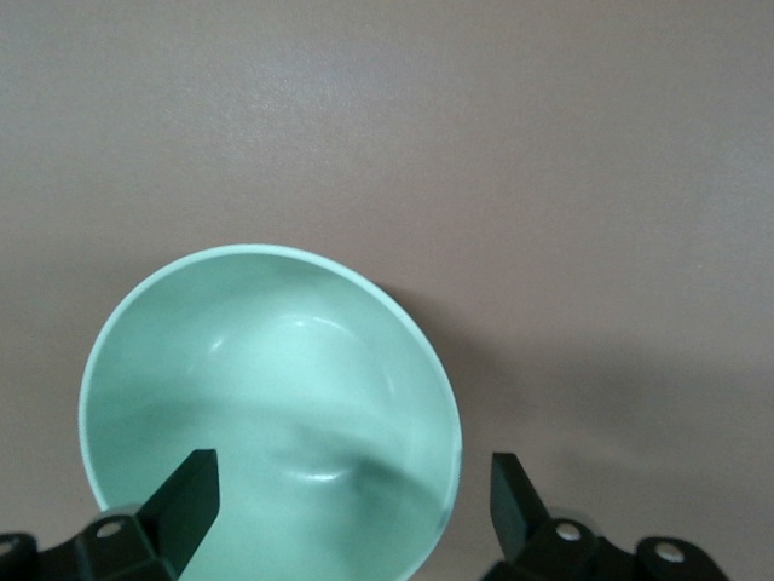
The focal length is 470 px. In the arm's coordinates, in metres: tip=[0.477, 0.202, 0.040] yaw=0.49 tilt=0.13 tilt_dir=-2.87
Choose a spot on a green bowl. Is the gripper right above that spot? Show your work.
Green bowl: pixel (261, 354)
Going straight down, the gripper lands at: (374, 426)
Error right in the picture ≈ -0.050 m
Error up in the picture ≈ 0.030 m
Picture right, in the arm's axes = (cos(yaw), sin(yaw)) = (cos(0.49), sin(0.49)) = (0.882, 0.471)
Picture up, in the arm's axes = (-sin(yaw), cos(yaw)) = (-0.471, 0.882)
Move = error right × picture right + error up × picture up = -0.050 × (0.882, 0.471) + 0.030 × (-0.471, 0.882) = (-0.058, 0.003) m
Target = tip + move = (0.477, 0.202) + (-0.058, 0.003) = (0.419, 0.205) m
Length of the move = √((-0.058)² + 0.003²) = 0.058 m
Lined up (within 0.02 m)? 0.058 ≥ 0.02, so no
